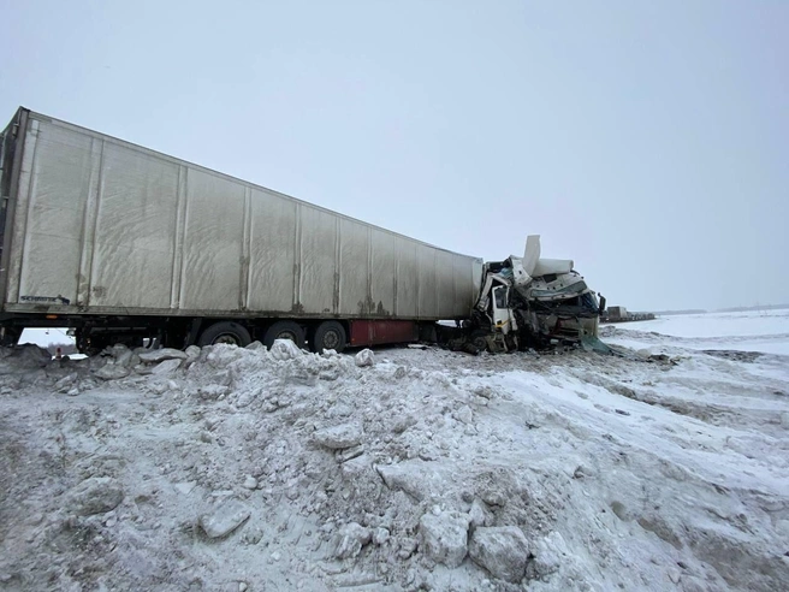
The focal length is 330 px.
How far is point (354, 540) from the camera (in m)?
2.127
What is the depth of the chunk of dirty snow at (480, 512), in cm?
216.2
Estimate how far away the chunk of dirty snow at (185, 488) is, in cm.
256.6
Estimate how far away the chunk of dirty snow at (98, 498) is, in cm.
227.9
